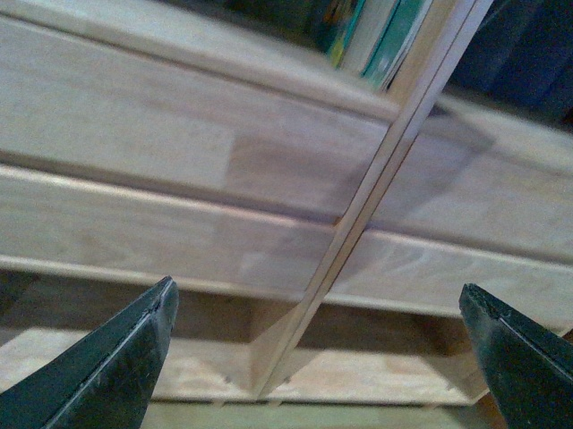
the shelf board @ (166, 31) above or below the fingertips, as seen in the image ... above
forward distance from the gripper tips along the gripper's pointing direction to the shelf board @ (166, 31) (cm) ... 30.5
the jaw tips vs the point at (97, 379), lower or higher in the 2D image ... higher
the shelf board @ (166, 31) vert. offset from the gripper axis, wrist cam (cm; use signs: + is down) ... -5.6
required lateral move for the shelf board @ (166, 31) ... left
